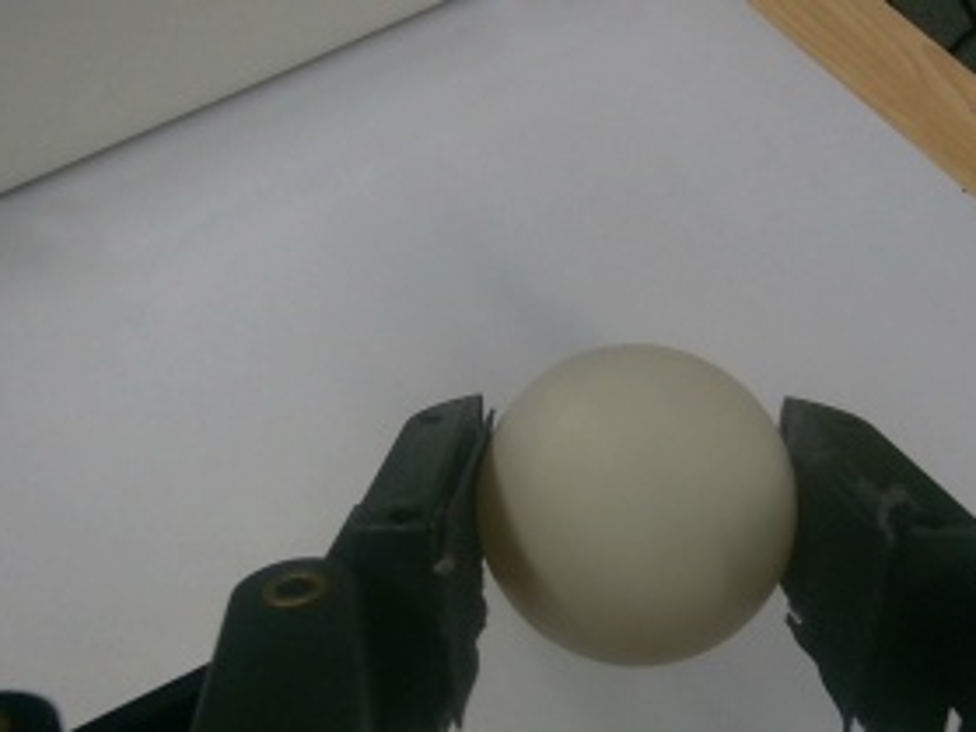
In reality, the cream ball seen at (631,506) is 3.8 centimeters wide.
